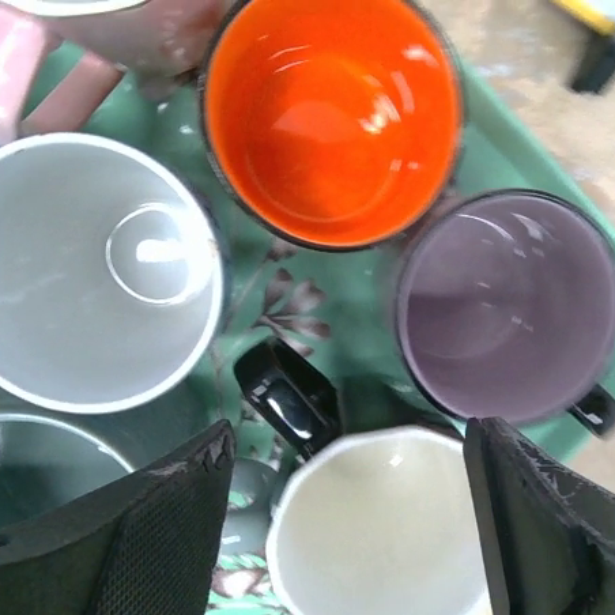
Would carrying the green floral tray at x=302, y=291 to the glazed beige ceramic mug at x=146, y=37 move it farther from the camera or closer to the camera? closer
In image coordinates, must the green floral tray at x=302, y=291 move up or down to reach the glazed beige ceramic mug at x=146, y=37? up
which direction does the glazed beige ceramic mug at x=146, y=37 need to be dragged to reach the orange mug at x=331, y=80, right or left? right
Relative to the green floral tray at x=302, y=291, tell me if the glazed beige ceramic mug at x=146, y=37 is right or left in the image. left
Tell me whether the orange mug at x=331, y=80 has to head closer to the camera or farther from the camera to reach the glazed beige ceramic mug at x=146, y=37. closer
On screen, must the orange mug at x=331, y=80 move down or up to reach the green floral tray at x=302, y=291? down
